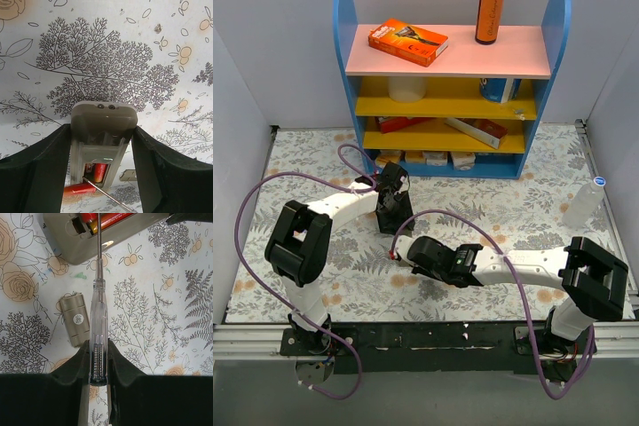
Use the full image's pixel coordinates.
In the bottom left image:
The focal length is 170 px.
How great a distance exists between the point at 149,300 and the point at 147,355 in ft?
0.249

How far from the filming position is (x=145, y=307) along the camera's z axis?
21.4 cm

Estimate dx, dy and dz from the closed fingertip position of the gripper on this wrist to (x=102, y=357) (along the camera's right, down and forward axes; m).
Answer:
(0.004, 0.002, -0.042)

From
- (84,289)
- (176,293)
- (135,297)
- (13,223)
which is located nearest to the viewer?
(13,223)

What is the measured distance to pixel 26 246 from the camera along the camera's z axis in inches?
5.67

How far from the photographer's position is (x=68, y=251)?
0.475 feet

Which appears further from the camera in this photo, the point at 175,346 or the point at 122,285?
the point at 175,346

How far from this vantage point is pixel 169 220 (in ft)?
0.502

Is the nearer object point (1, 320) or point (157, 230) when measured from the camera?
point (1, 320)

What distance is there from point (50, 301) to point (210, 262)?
0.215 m

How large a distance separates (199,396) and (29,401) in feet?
0.103

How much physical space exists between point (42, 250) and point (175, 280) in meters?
0.160

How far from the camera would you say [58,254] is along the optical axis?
157 millimetres

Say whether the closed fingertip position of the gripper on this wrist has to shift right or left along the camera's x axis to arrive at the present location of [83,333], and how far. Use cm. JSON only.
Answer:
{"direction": "left", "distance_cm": 1.9}

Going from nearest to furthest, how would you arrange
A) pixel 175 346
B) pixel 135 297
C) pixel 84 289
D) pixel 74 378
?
pixel 74 378, pixel 84 289, pixel 135 297, pixel 175 346

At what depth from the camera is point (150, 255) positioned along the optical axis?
196 mm

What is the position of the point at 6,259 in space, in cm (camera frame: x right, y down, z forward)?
(-8.3, -4.9, 14.1)

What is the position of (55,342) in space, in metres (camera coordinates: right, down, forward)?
(-0.053, 0.024, 0.179)

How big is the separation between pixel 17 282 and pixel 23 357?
0.239ft

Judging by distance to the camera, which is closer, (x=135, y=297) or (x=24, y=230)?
(x=24, y=230)

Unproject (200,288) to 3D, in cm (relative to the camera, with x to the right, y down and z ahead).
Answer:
(13.0, -4.3, 24.4)

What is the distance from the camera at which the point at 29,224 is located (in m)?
0.141

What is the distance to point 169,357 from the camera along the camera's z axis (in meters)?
0.259

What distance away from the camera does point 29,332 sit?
166mm

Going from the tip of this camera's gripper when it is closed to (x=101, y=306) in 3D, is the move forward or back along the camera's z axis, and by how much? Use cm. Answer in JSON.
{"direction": "back", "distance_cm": 3.6}

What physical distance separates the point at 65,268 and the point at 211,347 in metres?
0.270

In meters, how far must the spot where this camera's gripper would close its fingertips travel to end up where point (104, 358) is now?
0.042
